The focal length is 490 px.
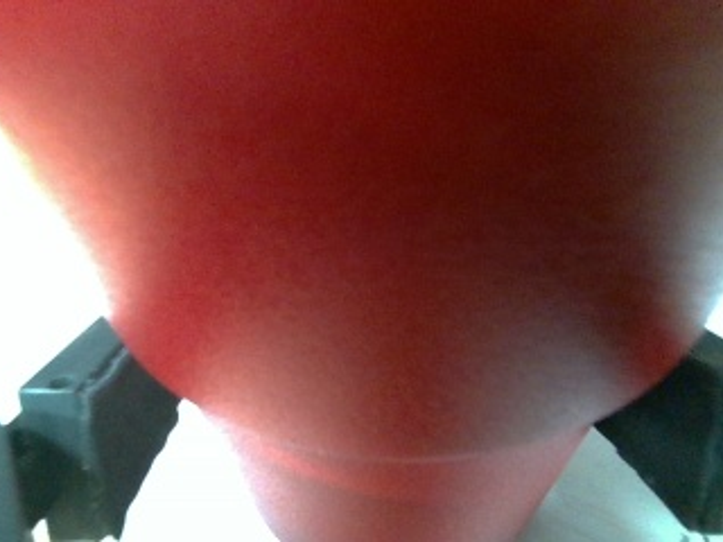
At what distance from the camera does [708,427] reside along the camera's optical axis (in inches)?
2.72

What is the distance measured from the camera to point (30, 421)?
0.061 metres

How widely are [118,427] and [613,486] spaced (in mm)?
125

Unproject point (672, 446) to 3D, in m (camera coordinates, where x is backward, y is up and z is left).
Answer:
(-0.075, -0.026, -0.046)

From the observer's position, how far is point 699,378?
0.229 ft

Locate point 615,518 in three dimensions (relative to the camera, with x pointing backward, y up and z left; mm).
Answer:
(-127, -62, -64)

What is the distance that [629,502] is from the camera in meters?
0.130

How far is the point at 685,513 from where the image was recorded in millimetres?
73

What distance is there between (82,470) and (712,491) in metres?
0.086

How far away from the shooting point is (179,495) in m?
0.129

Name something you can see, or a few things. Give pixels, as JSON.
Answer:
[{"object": "red cup", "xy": [401, 226]}]

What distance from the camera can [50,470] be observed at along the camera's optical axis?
6.3 centimetres

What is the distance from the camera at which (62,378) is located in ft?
0.208
